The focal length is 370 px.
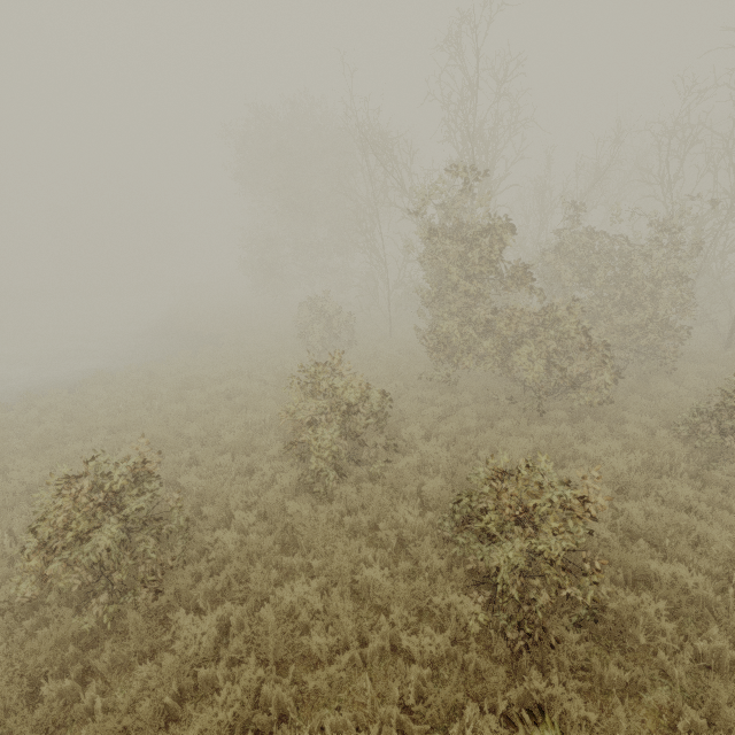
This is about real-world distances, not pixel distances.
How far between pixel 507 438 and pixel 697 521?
362 centimetres

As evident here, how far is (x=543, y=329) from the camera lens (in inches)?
373

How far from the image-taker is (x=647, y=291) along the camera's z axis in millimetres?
11258

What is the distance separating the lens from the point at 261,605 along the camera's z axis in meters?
5.32

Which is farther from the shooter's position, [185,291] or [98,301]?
[98,301]

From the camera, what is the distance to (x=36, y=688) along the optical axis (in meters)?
4.43

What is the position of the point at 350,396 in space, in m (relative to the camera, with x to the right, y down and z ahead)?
(-0.33, 0.58, 7.32)

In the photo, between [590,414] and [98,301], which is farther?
[98,301]

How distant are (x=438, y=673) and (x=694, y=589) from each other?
3439mm

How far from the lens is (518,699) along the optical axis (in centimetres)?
394

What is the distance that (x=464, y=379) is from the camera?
520 inches

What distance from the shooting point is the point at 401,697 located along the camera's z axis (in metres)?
4.15

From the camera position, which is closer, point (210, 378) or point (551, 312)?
point (551, 312)

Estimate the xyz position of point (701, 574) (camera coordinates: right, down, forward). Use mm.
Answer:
(4656, 2893, 5129)

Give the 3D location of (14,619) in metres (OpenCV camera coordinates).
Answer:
(-5.10, 3.64, 5.30)

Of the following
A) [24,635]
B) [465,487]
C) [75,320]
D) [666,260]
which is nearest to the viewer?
[24,635]

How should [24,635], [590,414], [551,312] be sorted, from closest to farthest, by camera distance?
1. [24,635]
2. [551,312]
3. [590,414]

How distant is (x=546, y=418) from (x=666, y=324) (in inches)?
223

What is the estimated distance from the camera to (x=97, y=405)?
1233 centimetres

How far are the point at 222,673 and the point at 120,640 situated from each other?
1409 millimetres

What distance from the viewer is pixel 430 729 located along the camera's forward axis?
386 centimetres

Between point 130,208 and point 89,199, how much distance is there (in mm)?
5429
